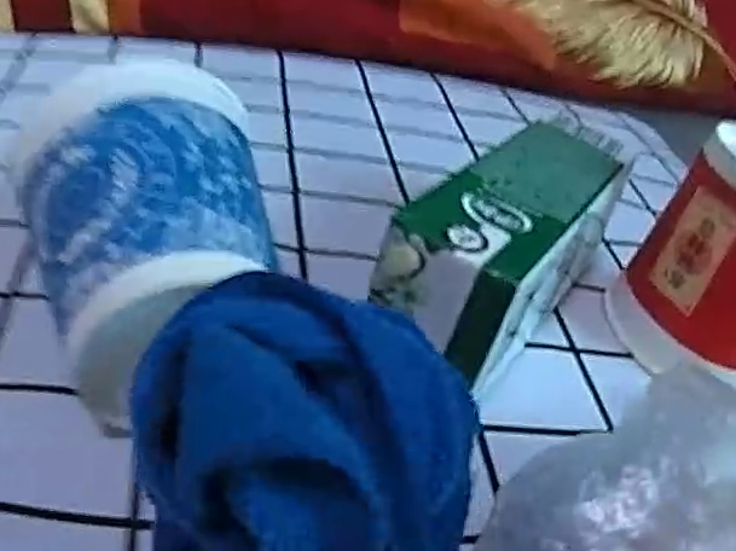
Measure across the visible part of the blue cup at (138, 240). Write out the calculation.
Actual size ≈ 5.8 cm
Edges: (37, 268), (265, 206)
Size in pixels = sqrt((265 - 37)^2 + (268 - 206)^2) = 236 px
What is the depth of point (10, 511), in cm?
15.8
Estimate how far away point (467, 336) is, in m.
0.179
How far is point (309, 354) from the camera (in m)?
0.105
